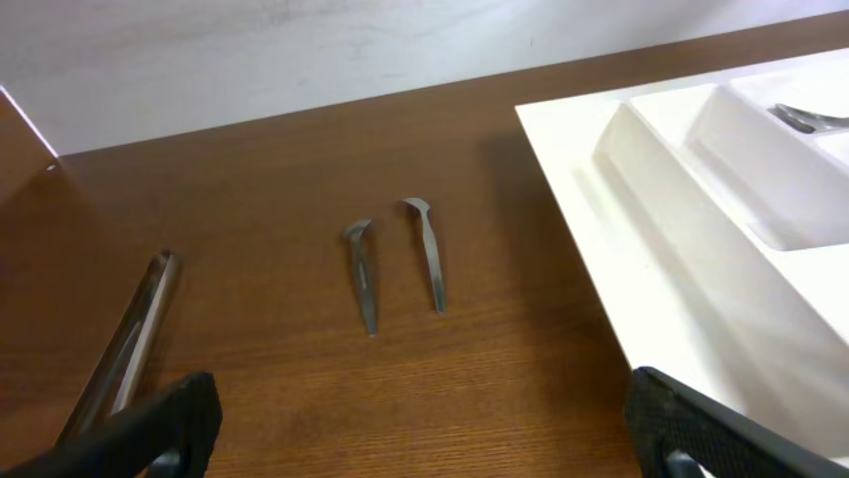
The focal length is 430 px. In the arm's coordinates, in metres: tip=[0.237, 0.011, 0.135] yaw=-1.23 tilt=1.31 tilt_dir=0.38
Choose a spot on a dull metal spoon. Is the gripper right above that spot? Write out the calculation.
Dull metal spoon: at (414, 201)
Going straight down, the gripper lands: below the image
Gap right in the image ≈ -0.033 m
Gap up in the image ≈ 0.266 m
Image right, in the arm's axes = (cos(yaw), sin(yaw)) = (cos(-1.23), sin(-1.23)) = (0.334, -0.942)
Image up, in the arm's axes = (-sin(yaw), cos(yaw)) = (0.942, 0.334)
Move = gap right * image right + gap up * image up = -0.033 * (0.334, -0.942) + 0.266 * (0.942, 0.334) = (0.240, 0.120) m
Target = tip + move = (0.237, 0.011) + (0.240, 0.120) = (0.477, 0.131) m
Length of the move = sqrt(0.240^2 + 0.120^2) = 0.268 m
Lined up (within 0.02 m)? 0.268 >= 0.02, so no
